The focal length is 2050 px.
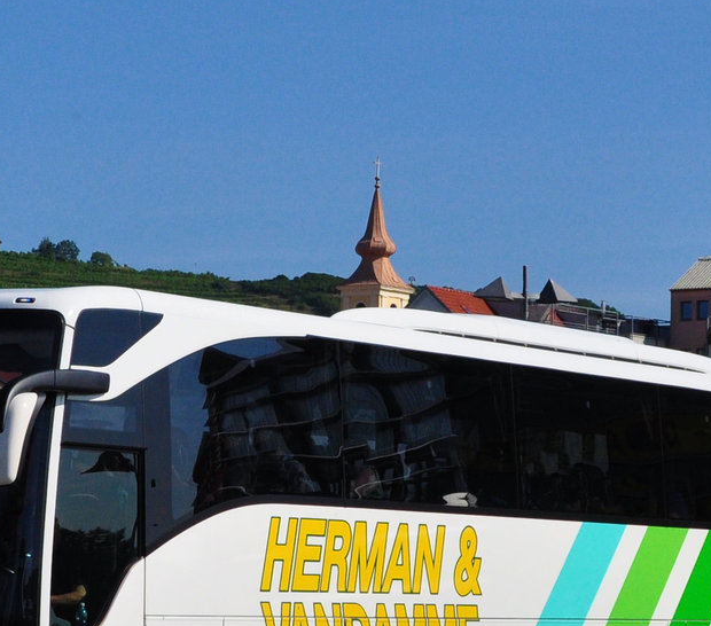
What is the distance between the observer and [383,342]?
1476cm

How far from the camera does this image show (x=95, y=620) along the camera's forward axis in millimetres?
11844

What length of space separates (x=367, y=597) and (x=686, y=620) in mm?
4603

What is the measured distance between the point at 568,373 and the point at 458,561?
2335 mm

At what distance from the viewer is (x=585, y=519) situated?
16.5m

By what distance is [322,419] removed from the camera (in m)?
13.9

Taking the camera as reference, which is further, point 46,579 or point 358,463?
point 358,463

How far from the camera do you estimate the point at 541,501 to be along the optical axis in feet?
52.7

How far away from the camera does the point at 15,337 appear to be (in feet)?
39.3

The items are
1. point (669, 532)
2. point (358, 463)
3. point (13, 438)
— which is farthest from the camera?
point (669, 532)

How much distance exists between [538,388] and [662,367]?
7.59 feet

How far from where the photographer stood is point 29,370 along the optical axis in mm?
11880

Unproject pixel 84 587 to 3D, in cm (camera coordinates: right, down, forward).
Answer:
(-158, 159, 1180)

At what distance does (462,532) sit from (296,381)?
7.20ft

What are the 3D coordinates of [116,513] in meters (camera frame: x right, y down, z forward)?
(-1.42, 1.19, 12.08)

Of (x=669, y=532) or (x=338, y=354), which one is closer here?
(x=338, y=354)

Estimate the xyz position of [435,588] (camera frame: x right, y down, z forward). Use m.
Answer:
(0.58, 2.01, 14.87)

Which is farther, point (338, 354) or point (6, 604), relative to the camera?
point (338, 354)

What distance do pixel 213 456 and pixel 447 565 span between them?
2.79m

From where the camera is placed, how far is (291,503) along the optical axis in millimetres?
13523

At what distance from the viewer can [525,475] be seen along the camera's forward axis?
15.9 metres

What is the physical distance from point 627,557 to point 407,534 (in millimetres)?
3067

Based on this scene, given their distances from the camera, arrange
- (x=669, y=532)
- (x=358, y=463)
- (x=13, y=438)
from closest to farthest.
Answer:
(x=13, y=438) < (x=358, y=463) < (x=669, y=532)
